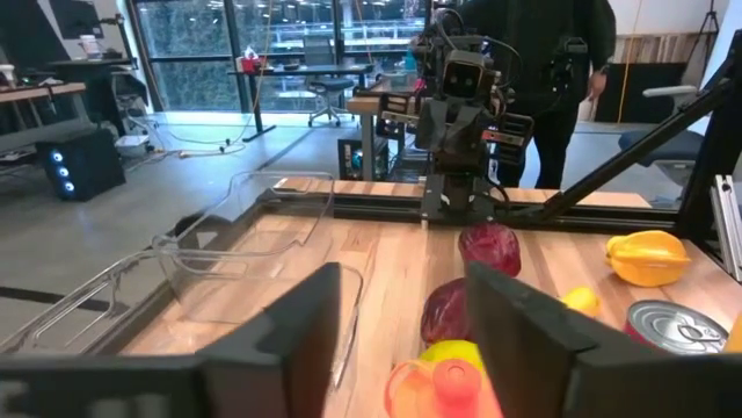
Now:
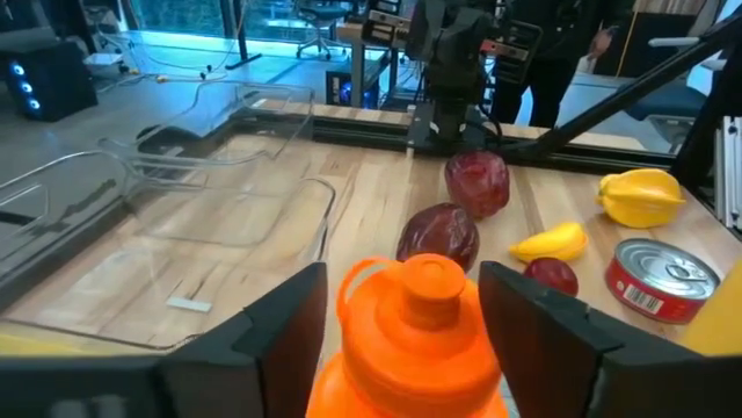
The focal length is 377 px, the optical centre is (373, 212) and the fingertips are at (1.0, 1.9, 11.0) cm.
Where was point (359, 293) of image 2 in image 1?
[401, 388]
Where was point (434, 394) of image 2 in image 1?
out of view
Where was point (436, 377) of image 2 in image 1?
out of view
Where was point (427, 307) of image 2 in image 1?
[454, 404]
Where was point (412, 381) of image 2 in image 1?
out of view
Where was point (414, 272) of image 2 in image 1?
[442, 375]
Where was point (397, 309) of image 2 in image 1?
[431, 403]
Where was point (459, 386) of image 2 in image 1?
out of view
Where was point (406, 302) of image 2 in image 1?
[437, 398]
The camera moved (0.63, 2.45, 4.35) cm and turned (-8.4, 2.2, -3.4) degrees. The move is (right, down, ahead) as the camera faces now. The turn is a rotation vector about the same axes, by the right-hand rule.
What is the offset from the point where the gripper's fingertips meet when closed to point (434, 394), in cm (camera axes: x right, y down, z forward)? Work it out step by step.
Same point in image 1: out of view, so can't triangulate
Estimated depth ≈ 9.1 cm
Right of the camera = (x − centre x) × depth / focal length = (434 − 373) × 9.1 / 377 = 1.5 cm
Down from the camera = (y − centre y) × depth / focal length = (394 − 212) × 9.1 / 377 = 4.4 cm
Offset = (right, down, depth) − fingertips = (1.5, 4.4, 9.1) − (1.0, 1.9, 11.0) = (0.5, 2.5, -1.9) cm
Between the fingers? maybe
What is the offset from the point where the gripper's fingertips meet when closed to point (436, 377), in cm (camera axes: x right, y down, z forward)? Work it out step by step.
Same point in image 1: out of view, so can't triangulate
Estimated depth ≈ 9.2 cm
Right of the camera = (x − centre x) × depth / focal length = (436 − 373) × 9.2 / 377 = 1.5 cm
Down from the camera = (y − centre y) × depth / focal length = (377 − 212) × 9.2 / 377 = 4.0 cm
Offset = (right, down, depth) − fingertips = (1.5, 4.0, 9.2) − (1.0, 1.9, 11.0) = (0.5, 2.1, -1.8) cm
Between the fingers? maybe
